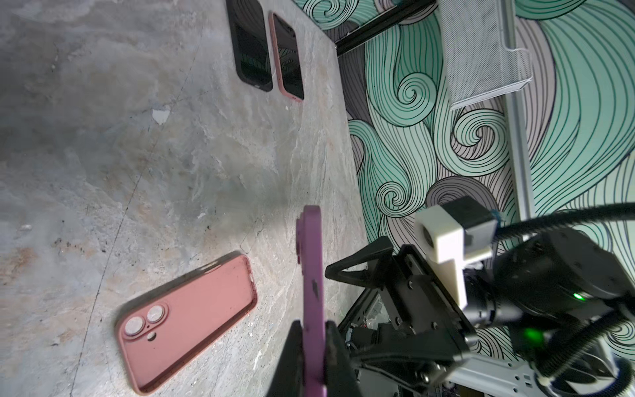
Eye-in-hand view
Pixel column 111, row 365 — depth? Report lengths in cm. 19.1 cm
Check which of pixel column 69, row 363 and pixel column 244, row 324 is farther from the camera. pixel column 244, row 324
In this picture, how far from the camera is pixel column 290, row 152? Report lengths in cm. 44.1 cm
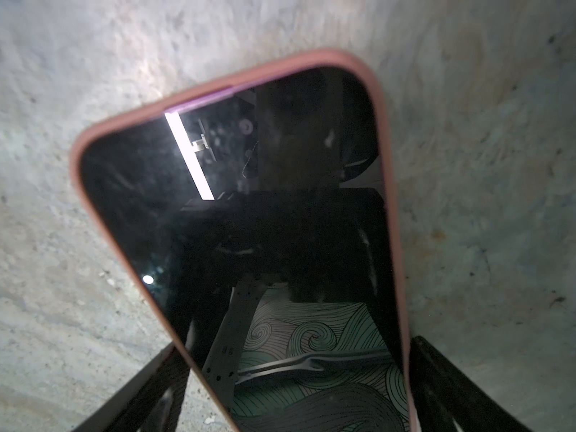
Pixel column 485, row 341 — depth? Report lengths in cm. 9.5 cm
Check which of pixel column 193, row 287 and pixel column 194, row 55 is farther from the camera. pixel column 193, row 287
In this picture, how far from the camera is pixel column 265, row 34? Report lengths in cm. 5.5 cm
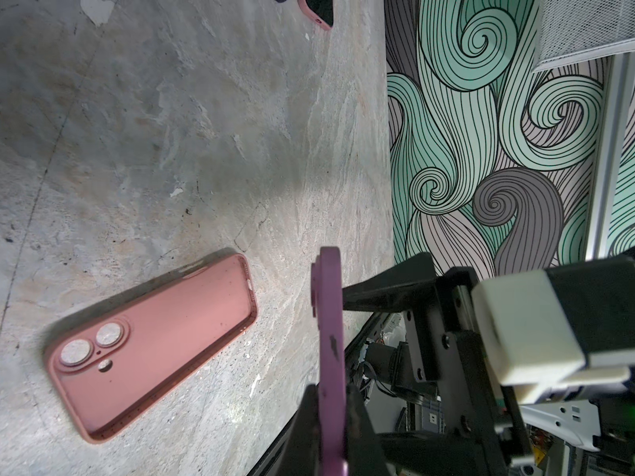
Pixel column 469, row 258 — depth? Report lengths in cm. 67.0 cm
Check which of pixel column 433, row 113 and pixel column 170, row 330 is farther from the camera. pixel column 433, row 113
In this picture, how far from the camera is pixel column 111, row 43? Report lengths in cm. 18.7 cm
